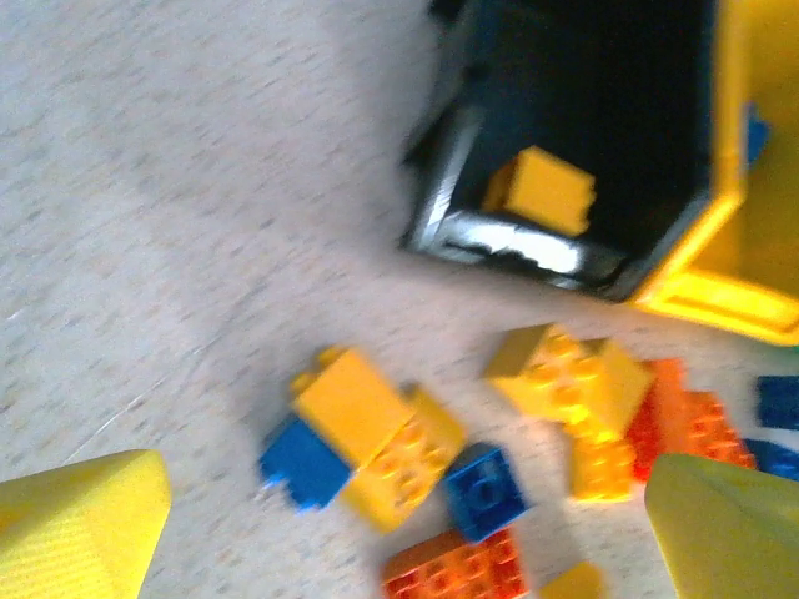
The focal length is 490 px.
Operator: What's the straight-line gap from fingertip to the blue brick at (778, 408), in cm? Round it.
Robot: 30 cm.
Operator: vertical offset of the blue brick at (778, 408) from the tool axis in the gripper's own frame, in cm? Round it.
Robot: 12 cm down.
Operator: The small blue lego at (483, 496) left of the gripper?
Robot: No.
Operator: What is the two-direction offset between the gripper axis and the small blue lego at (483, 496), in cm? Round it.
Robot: 3 cm to the right and 10 cm down.
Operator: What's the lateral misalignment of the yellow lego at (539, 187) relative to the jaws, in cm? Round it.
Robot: 6 cm to the right.
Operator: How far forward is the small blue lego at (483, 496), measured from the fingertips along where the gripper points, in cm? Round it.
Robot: 9 cm.
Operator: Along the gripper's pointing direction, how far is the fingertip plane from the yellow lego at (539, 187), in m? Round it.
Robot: 0.16 m.
